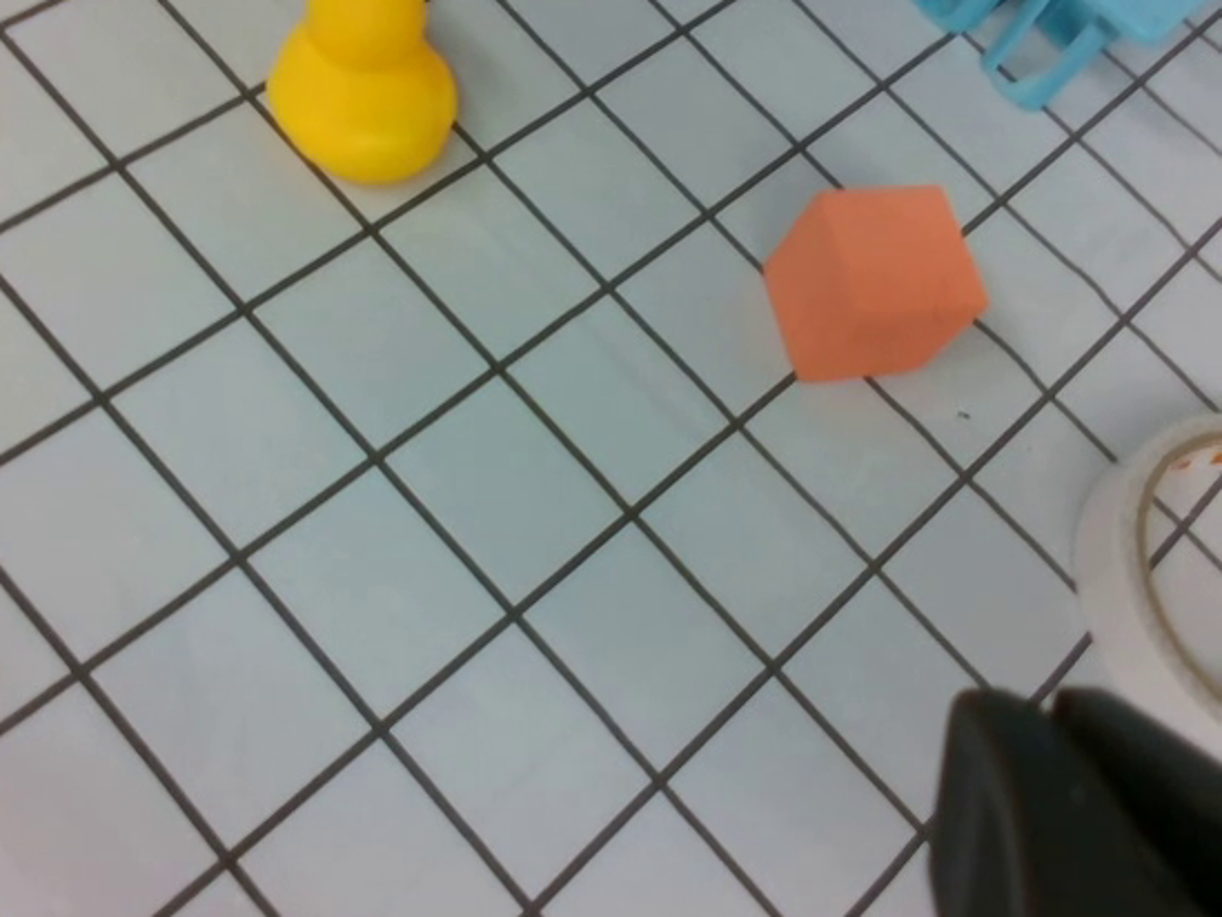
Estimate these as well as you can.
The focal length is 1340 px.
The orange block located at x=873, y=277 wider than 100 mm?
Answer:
No
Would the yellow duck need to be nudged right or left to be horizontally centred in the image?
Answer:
Right
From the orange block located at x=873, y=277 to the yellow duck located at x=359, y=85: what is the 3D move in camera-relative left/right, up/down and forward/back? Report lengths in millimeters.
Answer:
Left 126 mm, then up 49 mm, then forward 9 mm
